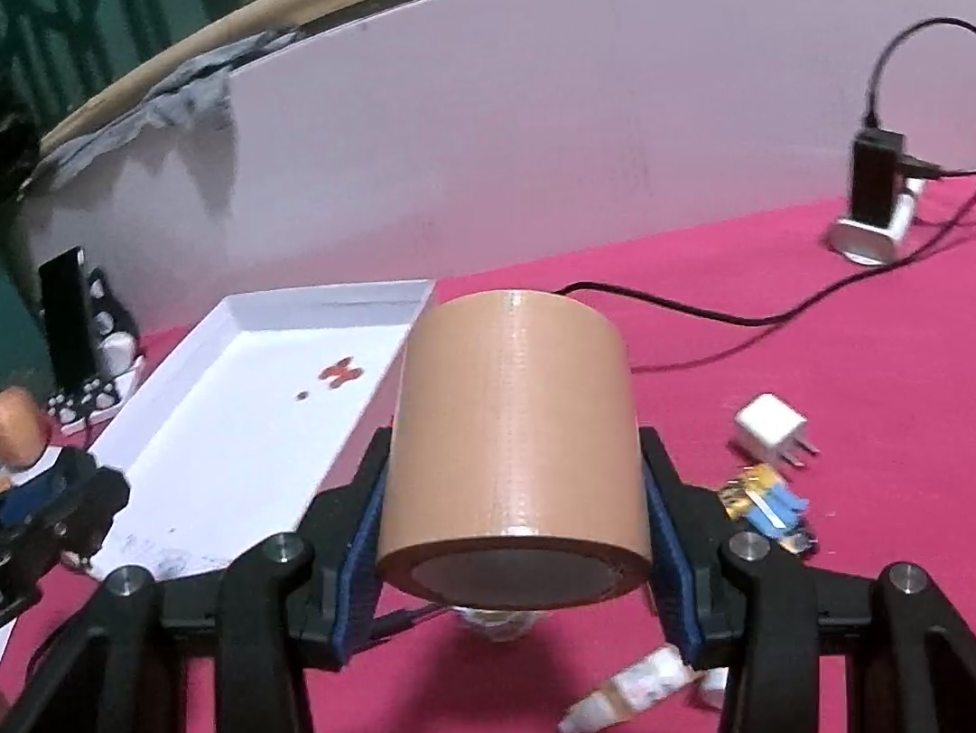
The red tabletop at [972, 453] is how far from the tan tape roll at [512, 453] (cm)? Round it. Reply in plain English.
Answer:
Straight-line distance, the tan tape roll to the red tabletop: 29 centimeters.
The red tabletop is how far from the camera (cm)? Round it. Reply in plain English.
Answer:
The camera is separated from the red tabletop by 22 centimeters.
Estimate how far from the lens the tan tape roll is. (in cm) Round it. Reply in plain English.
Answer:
The tan tape roll sits 8 centimeters from the camera.
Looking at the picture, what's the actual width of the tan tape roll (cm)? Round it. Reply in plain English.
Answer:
The physical width of the tan tape roll comes out to 4 centimeters.
